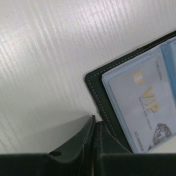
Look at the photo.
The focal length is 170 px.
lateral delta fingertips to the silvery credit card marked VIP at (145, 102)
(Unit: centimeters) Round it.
Looks like 4 centimeters right.

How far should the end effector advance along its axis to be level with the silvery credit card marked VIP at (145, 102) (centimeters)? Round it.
About 2 centimeters along the axis.

